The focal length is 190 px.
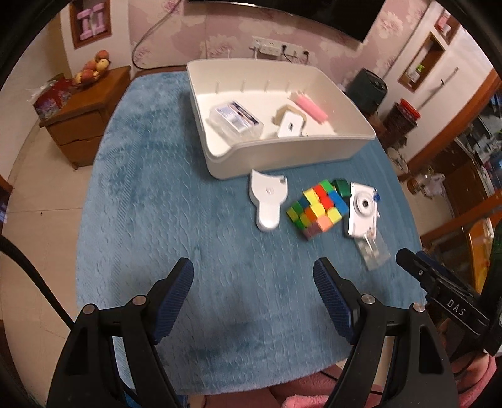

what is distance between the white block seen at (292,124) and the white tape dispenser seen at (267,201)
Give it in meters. 0.129 metres
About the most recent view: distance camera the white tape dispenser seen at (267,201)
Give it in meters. 0.259 metres
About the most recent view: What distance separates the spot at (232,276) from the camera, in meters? 0.230 metres
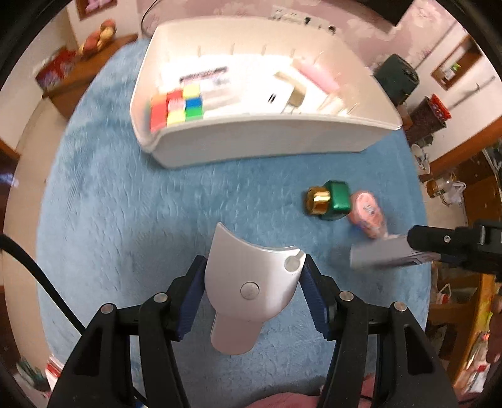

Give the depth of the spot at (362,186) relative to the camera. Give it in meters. 0.252 metres
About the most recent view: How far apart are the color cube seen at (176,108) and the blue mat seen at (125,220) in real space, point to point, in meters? 0.138 metres
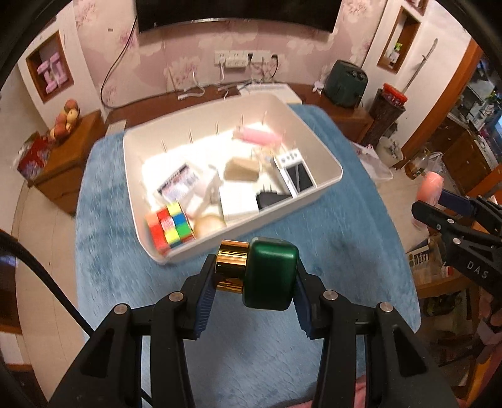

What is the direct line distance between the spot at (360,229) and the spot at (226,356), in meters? 0.324 metres
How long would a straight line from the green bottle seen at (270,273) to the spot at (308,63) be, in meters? 1.379 metres
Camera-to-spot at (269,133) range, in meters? 0.379 metres
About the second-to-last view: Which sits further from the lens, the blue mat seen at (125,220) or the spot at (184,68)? The spot at (184,68)
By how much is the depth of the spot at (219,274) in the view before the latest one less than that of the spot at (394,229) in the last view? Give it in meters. 0.238 metres
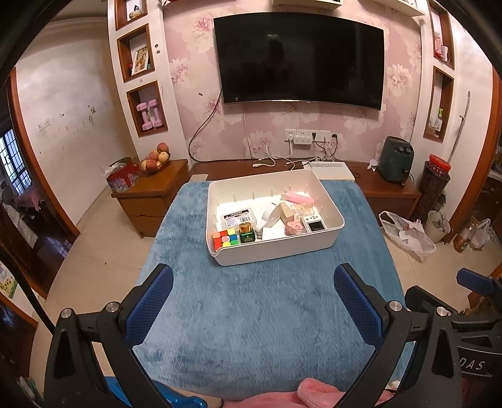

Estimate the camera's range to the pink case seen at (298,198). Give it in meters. 0.563 metres
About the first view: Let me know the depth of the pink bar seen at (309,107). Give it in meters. 0.385 metres
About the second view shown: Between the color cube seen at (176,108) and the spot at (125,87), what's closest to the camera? The color cube seen at (176,108)
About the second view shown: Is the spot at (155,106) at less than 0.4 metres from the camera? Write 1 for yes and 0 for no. 1
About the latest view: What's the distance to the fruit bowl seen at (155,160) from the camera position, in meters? 1.152 metres
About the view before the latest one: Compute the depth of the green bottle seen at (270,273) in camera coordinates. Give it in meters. 0.095 metres
